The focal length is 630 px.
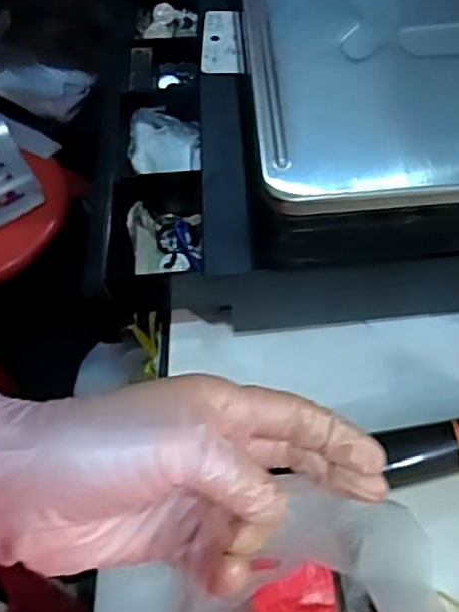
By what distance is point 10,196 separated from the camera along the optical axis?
3.500 feet

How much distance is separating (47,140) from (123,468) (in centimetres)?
95.8

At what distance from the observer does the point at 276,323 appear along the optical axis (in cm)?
50.9

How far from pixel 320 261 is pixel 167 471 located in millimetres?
208

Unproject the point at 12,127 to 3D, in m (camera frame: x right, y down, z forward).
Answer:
(-0.368, -0.308, 1.102)

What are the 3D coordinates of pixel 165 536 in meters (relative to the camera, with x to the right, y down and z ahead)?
(-0.023, 0.087, 0.279)

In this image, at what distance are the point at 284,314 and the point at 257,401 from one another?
22.5 centimetres

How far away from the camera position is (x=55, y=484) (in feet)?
0.785

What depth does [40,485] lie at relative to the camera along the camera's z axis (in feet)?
0.783

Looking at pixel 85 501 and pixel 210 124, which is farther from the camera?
pixel 210 124

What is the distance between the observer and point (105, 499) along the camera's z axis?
9.55 inches

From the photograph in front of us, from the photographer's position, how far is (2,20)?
1017mm

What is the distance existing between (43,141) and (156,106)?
63.0 centimetres

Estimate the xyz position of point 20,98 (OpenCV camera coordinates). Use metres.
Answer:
(-0.349, -0.350, 1.071)

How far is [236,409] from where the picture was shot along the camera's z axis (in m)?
0.276

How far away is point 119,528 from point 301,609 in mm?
189

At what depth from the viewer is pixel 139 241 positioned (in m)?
0.505

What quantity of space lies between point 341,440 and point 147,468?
3.44 inches

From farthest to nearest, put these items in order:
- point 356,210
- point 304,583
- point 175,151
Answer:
point 175,151
point 304,583
point 356,210

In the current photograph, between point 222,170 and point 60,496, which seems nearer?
point 60,496

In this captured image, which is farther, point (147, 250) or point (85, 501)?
point (147, 250)

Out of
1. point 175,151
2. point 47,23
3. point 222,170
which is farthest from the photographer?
point 47,23

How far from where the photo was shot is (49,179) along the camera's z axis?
3.545 ft
